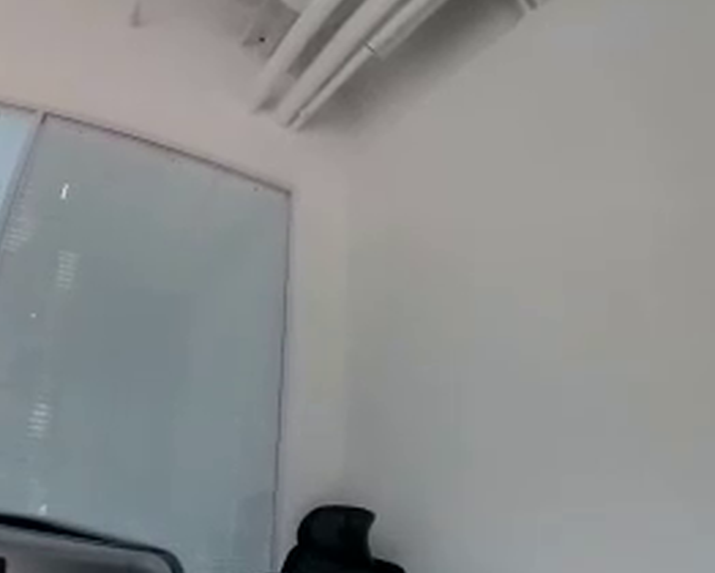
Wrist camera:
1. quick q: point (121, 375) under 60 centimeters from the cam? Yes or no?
no
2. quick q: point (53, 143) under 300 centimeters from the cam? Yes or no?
yes
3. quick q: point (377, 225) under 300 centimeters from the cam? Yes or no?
yes
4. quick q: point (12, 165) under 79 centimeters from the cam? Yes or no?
no
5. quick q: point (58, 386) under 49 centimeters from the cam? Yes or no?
no
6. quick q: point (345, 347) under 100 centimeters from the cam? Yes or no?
no
